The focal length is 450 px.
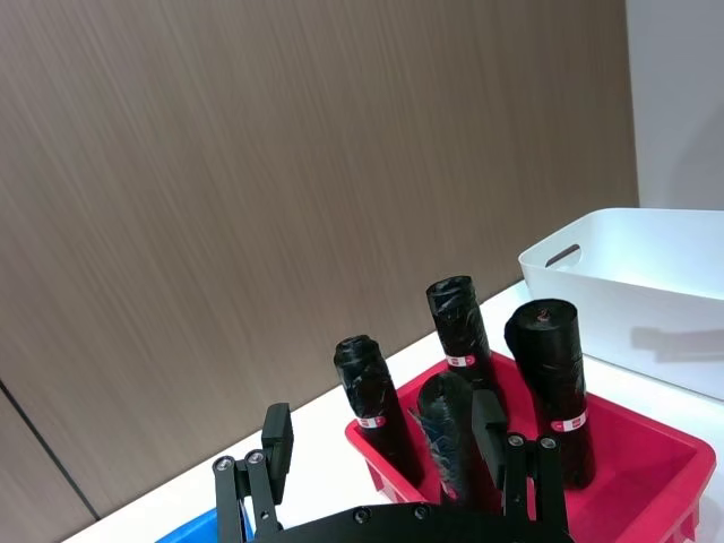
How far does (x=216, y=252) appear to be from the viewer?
0.523 meters

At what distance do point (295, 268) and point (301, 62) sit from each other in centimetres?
24.9

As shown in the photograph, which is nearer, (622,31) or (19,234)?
(19,234)

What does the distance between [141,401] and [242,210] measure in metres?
0.250

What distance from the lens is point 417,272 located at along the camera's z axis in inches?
25.95

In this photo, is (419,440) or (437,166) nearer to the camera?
(419,440)

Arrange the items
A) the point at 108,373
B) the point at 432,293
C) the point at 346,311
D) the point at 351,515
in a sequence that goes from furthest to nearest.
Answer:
the point at 346,311
the point at 108,373
the point at 432,293
the point at 351,515

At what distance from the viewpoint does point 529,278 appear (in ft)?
1.787

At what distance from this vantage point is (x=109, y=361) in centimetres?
49.0

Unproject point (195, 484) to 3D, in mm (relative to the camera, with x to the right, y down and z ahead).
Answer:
(-200, 261, 525)

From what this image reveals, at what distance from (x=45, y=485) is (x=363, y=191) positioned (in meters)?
0.498

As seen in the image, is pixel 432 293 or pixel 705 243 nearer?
pixel 432 293

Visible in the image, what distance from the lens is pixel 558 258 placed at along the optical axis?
61.4 cm

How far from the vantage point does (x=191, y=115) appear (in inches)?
19.10

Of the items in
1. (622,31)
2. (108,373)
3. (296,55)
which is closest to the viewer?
(108,373)

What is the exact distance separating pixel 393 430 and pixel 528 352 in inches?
5.75

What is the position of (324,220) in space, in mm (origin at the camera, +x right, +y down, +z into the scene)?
(-51, -58, 576)

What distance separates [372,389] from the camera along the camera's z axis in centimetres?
37.9

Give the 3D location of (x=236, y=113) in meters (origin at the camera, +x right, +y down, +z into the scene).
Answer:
(-0.144, -0.172, 0.506)

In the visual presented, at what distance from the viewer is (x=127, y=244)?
479 millimetres

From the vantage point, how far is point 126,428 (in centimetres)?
51.0

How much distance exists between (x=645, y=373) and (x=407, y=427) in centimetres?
26.4

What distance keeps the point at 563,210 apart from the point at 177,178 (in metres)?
0.625
